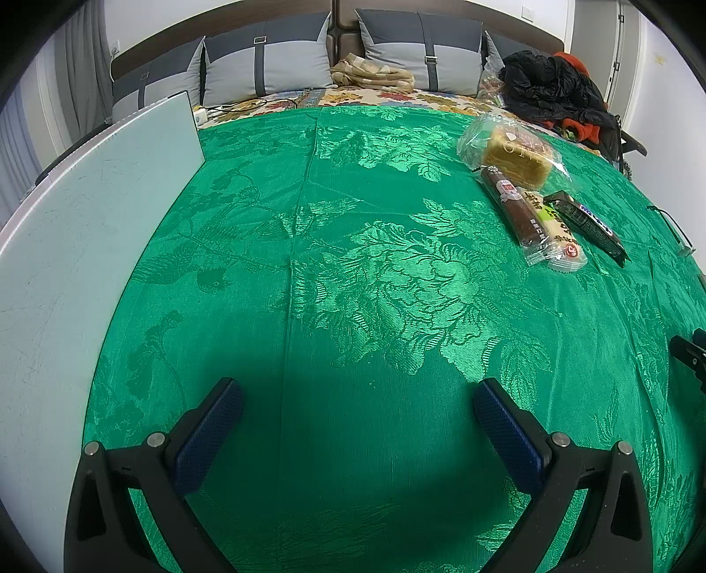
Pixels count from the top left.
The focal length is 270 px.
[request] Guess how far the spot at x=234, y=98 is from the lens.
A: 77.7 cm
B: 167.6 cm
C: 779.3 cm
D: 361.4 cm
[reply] A
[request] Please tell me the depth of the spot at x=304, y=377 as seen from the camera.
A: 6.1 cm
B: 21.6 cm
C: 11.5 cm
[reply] C
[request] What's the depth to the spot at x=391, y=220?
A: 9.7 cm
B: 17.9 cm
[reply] B
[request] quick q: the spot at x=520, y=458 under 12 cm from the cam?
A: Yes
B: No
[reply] A
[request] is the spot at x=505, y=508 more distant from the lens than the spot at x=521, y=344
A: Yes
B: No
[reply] B
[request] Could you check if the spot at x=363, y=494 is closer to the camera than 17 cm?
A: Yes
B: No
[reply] A
